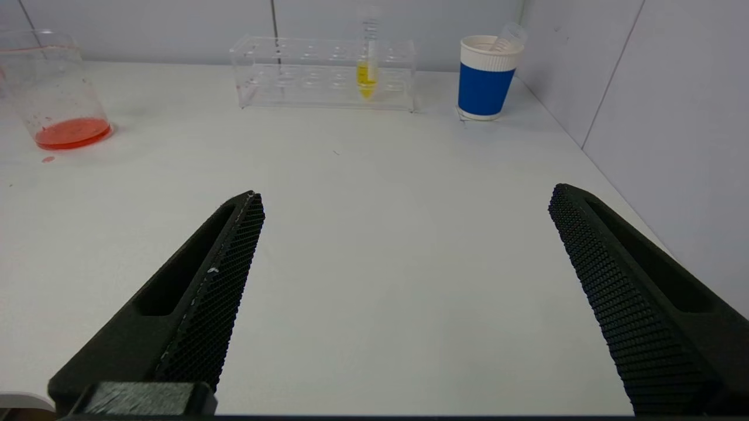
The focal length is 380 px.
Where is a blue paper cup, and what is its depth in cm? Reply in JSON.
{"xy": [487, 66], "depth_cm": 45.4}
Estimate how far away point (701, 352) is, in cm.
6.7
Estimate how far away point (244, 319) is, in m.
0.252
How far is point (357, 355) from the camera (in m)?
0.234
